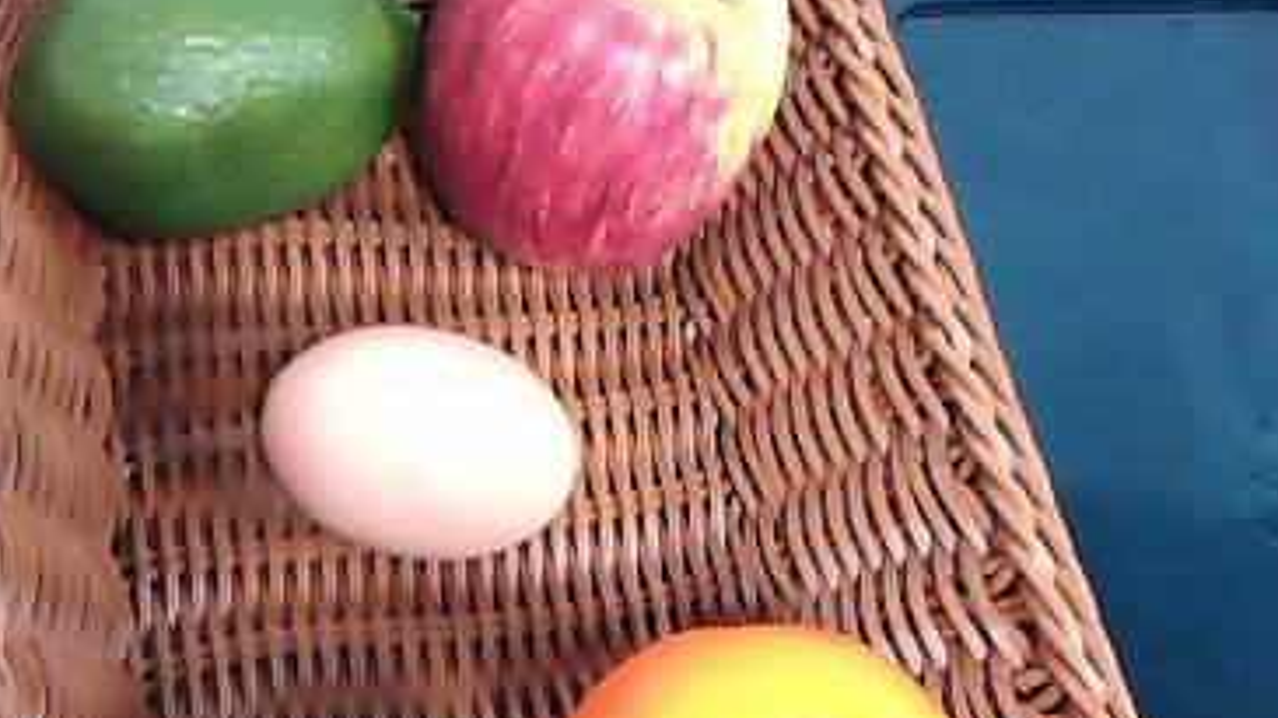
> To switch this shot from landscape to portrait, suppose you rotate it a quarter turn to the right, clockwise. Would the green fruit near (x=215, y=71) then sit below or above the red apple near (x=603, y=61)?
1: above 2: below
1
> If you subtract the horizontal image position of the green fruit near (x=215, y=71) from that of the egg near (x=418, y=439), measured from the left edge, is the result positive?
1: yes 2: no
1
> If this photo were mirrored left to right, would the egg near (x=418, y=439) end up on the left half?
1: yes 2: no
2
